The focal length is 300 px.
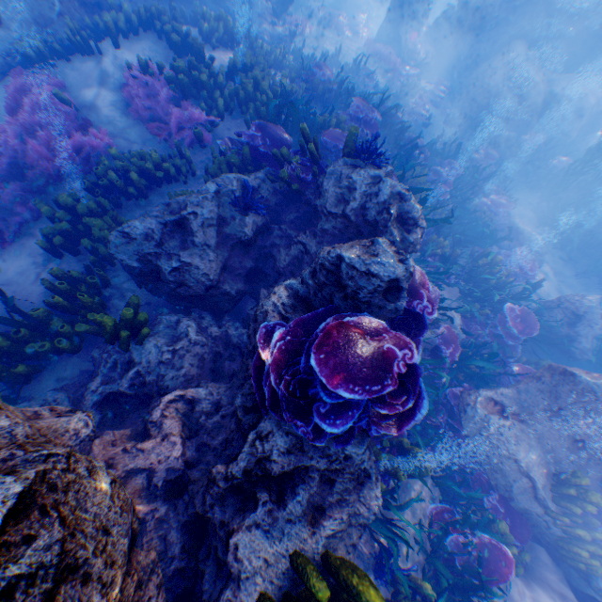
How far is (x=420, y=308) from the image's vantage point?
12.9ft

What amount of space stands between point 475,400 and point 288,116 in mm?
7301

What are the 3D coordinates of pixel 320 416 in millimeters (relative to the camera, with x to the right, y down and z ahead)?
(171, 1024, 2674)

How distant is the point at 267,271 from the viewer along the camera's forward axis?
5398 millimetres

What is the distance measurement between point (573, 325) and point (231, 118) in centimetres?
1067

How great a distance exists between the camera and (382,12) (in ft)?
88.1

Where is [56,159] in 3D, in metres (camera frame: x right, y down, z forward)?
(-4.80, -2.78, 5.92)

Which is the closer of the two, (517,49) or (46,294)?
(46,294)

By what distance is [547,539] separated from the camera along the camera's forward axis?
5.78m

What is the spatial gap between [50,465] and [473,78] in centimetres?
2114

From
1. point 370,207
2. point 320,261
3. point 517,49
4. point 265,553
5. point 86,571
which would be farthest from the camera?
point 517,49

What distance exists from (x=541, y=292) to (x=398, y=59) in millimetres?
14940

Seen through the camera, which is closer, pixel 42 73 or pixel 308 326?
pixel 308 326

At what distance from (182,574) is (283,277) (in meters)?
3.87

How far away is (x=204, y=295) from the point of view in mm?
4852

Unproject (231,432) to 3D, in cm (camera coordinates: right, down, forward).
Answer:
(-77, 146, 335)

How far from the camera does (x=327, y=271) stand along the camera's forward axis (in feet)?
12.0

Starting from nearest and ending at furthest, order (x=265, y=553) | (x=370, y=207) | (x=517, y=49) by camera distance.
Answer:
(x=265, y=553) → (x=370, y=207) → (x=517, y=49)

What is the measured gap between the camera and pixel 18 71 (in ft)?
21.8

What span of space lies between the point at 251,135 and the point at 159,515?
6.04 meters

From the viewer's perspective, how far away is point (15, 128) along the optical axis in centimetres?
638

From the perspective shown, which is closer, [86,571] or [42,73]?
[86,571]

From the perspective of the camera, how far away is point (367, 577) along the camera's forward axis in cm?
244
